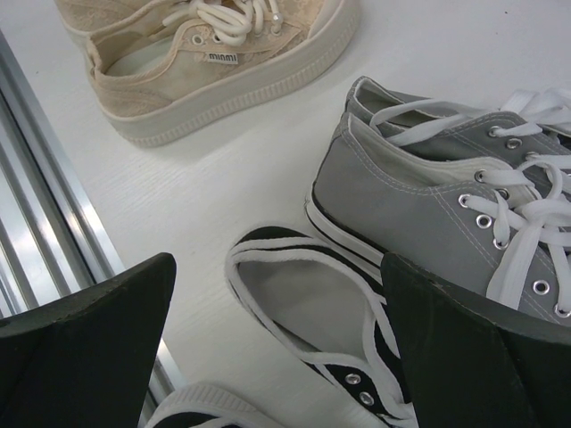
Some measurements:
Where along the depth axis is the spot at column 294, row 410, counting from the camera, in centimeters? 26.3 centimeters.
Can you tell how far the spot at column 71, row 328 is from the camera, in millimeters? About 78 millimeters from the camera.
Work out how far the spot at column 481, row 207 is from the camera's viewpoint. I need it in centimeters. Looks like 20.5 centimeters.
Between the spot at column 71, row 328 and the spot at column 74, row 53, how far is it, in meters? ~0.381 meters
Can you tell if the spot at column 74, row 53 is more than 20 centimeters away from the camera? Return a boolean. True
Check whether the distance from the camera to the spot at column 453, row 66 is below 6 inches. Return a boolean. False
